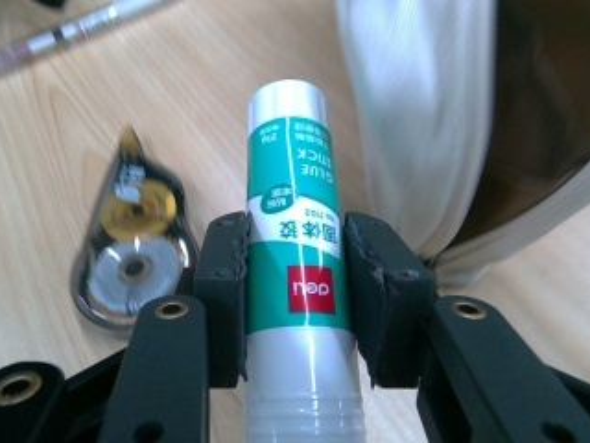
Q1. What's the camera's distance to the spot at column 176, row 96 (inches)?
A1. 8.5 in

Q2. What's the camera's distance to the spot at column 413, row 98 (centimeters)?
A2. 9.5 cm

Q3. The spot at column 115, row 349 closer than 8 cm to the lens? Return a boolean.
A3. false

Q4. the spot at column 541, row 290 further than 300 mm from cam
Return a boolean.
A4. false

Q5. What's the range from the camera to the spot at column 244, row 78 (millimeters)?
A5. 225 mm

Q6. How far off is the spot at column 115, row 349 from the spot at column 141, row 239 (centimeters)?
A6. 4.3 cm

